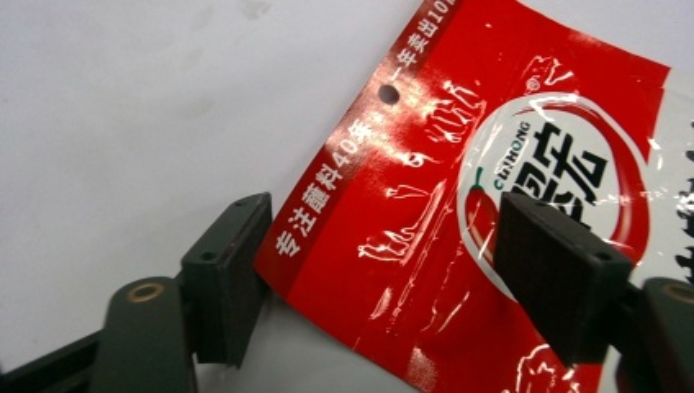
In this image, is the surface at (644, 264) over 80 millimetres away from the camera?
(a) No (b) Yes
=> (b) Yes
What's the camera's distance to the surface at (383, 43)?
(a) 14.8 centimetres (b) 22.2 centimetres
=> (a) 14.8 centimetres
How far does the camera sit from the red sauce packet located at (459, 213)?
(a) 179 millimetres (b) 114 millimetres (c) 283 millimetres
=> (b) 114 millimetres
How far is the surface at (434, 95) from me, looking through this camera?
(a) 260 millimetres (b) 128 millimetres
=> (b) 128 millimetres
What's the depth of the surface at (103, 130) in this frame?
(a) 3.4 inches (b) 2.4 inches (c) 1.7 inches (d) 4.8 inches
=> (d) 4.8 inches
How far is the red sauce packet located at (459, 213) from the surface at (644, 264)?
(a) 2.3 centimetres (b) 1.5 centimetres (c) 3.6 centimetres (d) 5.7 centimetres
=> (d) 5.7 centimetres
